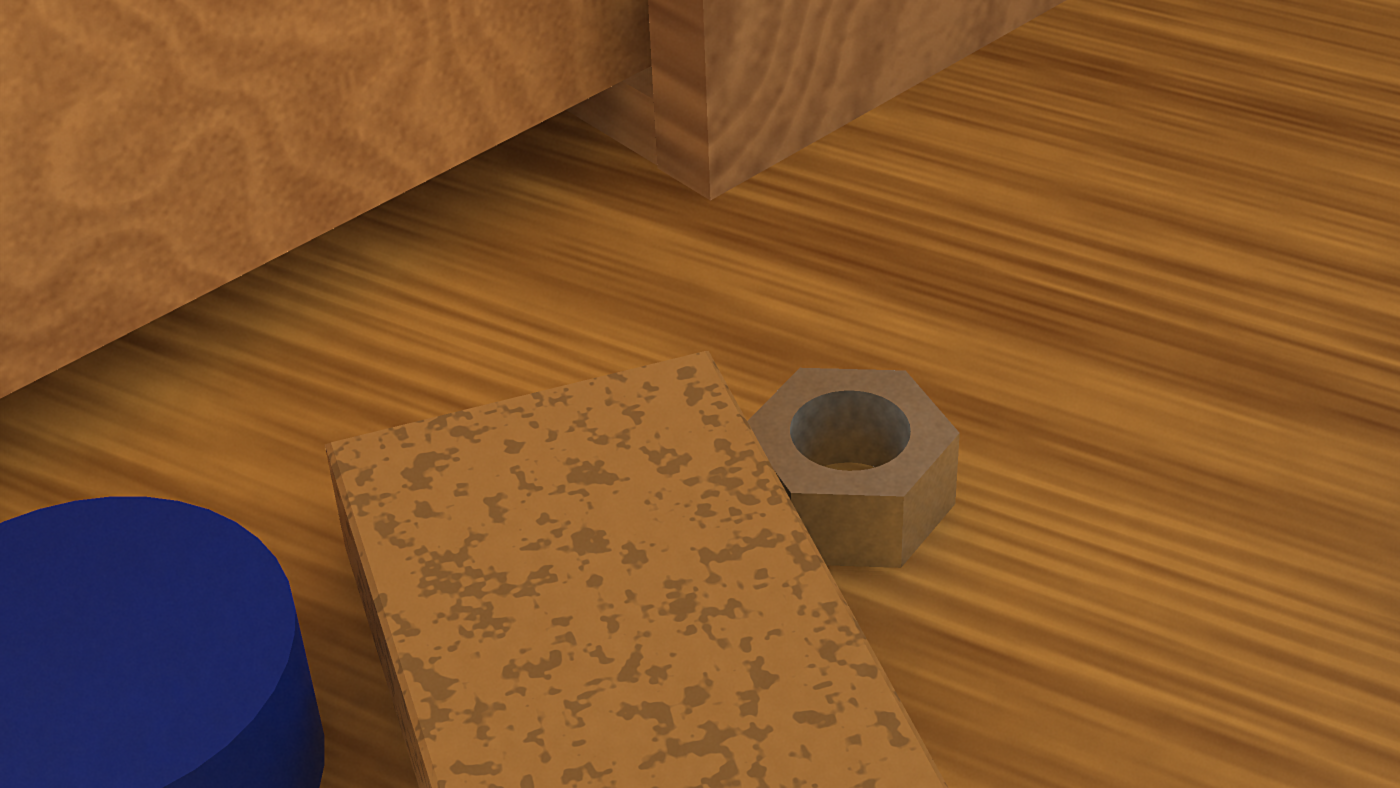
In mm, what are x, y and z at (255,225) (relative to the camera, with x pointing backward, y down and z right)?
(-318, -25, -66)

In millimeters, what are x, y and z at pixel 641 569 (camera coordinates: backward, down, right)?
(-261, 21, -7)

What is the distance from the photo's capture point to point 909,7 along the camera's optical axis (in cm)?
36.7

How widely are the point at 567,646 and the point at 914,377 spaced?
88 millimetres

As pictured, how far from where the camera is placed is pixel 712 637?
9.91 inches

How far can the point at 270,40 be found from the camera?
11.97 inches

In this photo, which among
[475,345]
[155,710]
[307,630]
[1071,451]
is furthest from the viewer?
[475,345]

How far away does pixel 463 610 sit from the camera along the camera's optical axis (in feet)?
0.84

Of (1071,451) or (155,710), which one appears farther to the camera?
(1071,451)

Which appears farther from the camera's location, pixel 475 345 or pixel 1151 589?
pixel 475 345

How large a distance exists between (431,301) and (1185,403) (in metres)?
0.12

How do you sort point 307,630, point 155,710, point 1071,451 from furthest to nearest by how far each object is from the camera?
point 1071,451, point 307,630, point 155,710

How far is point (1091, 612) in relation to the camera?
0.28m

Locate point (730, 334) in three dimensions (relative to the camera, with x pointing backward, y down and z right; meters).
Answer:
(-0.328, -0.009, 0.005)

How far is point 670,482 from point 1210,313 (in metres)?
0.10

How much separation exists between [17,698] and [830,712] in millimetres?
93

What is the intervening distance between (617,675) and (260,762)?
0.138 ft

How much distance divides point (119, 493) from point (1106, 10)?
0.20 m

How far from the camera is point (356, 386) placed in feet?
1.05

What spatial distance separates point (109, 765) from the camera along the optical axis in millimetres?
236

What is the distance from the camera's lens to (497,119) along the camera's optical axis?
0.34 m

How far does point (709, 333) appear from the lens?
0.33 m
